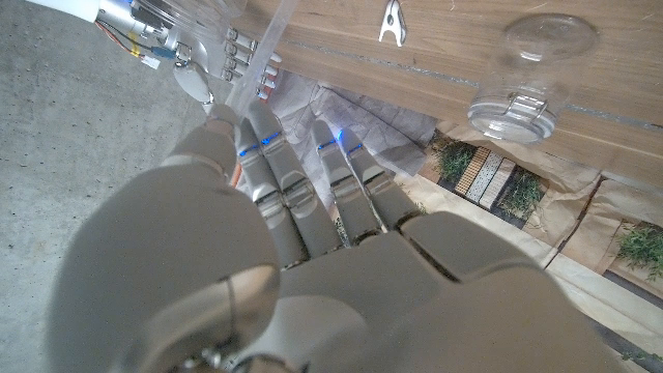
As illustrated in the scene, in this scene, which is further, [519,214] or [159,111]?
[159,111]

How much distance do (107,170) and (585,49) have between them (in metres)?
1.074

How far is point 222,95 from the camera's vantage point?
3.122ft

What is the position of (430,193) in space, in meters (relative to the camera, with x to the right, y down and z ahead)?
(0.281, 0.003, 0.626)

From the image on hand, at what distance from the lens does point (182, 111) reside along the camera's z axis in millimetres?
853

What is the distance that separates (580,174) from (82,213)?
134.7 cm

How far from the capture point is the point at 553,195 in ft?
1.715

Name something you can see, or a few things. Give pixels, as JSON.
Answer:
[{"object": "clear tube", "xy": [266, 50]}]

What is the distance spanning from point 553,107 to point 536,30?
7.2 centimetres

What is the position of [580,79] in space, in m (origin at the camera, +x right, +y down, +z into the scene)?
(0.286, -0.116, 0.261)

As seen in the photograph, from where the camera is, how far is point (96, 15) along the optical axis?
0.277 meters

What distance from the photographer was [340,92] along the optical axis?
77.0 centimetres

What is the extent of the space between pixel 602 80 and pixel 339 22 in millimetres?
333

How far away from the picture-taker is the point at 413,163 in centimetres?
64.7

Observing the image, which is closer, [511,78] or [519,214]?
[511,78]

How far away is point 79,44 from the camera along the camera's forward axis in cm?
58.3

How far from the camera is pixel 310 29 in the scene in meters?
0.439

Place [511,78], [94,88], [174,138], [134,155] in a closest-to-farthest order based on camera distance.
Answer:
[511,78] → [94,88] → [134,155] → [174,138]
